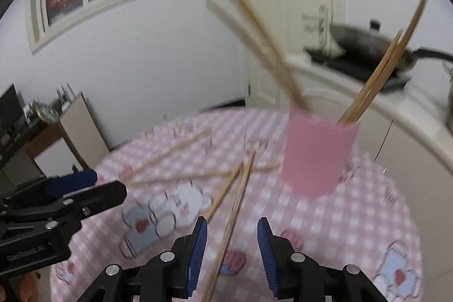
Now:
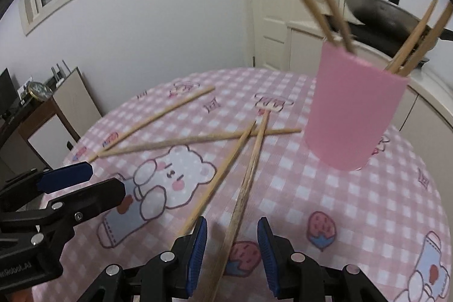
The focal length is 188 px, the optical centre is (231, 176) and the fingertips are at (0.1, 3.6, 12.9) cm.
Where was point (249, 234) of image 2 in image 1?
[237, 246]
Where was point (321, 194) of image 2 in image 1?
[292, 217]
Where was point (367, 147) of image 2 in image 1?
[330, 178]
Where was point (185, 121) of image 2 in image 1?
[187, 160]
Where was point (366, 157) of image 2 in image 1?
[332, 184]
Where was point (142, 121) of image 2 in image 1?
[152, 157]
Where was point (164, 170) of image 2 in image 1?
[173, 199]
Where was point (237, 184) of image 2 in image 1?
[228, 211]
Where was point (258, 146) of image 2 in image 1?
[244, 180]
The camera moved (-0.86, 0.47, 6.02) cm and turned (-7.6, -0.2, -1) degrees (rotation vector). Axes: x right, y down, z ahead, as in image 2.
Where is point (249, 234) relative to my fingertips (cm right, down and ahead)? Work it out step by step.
In image 1: (237, 246)
Lens distortion: too large to triangulate
Depth ≈ 13.8 cm
Right of the camera ≈ 1.4 cm
Down from the camera ≈ 4.4 cm
From the fingertips = (right, down, depth) − fingertips = (1.4, 4.4, 13.8) − (0.1, 3.6, 12.9) = (1.3, 0.8, 0.9) cm
Between the fingers? maybe
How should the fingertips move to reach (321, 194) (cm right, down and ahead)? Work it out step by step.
In image 1: (292, 217)
Lens distortion: too large to triangulate
Depth ≈ 15.2 cm
Right of the camera ≈ 8.0 cm
Down from the camera ≈ 1.6 cm
From the fingertips = (right, down, depth) − fingertips = (8.0, 1.6, 15.2) − (0.1, 3.6, 12.9) = (7.9, -2.0, 2.3) cm
Between the fingers? no
